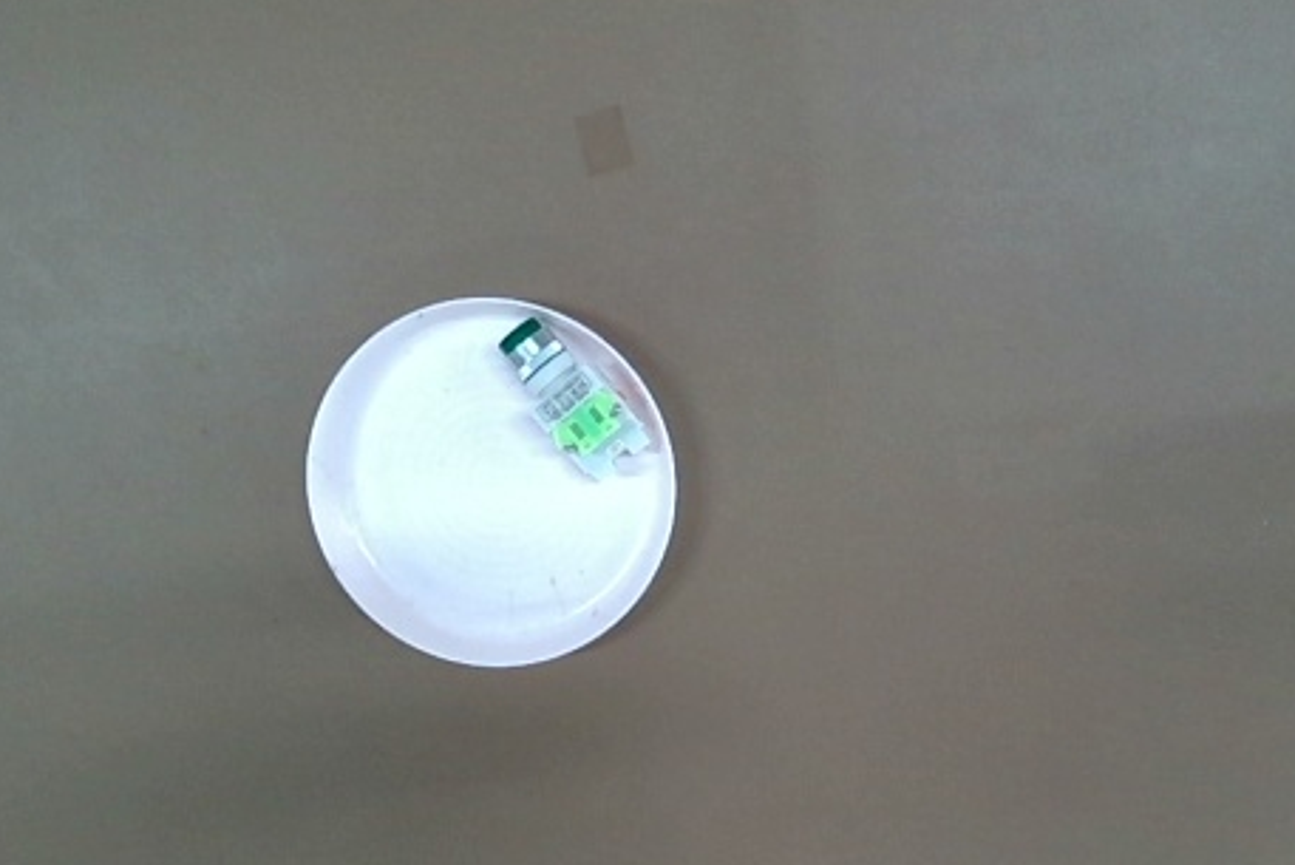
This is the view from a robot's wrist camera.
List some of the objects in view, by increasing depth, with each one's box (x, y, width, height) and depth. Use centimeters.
- small clear plastic bottle: [499, 318, 150, 161]; 52.5 cm
- white round plate: [306, 298, 371, 368]; 56.2 cm

